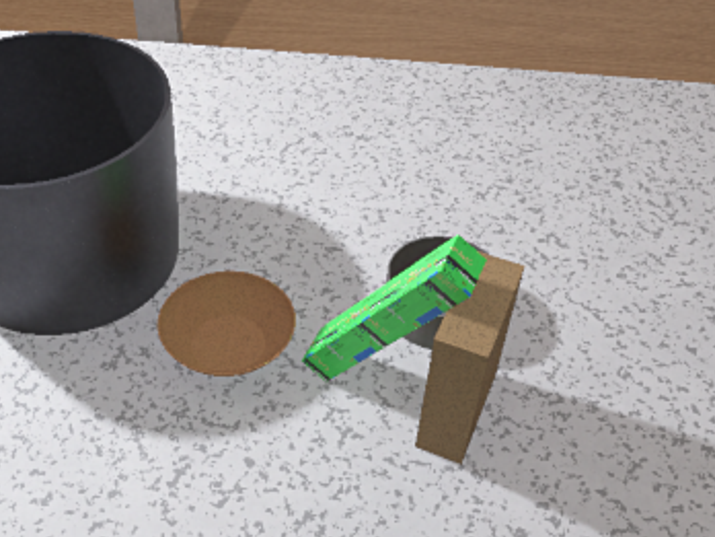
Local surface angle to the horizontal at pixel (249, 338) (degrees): 0°
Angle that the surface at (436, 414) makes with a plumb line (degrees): 0°
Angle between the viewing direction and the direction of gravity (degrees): 45°
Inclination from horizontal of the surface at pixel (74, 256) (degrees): 87°
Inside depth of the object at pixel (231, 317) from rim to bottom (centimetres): 3.3 centimetres
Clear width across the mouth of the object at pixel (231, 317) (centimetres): 12.8 centimetres
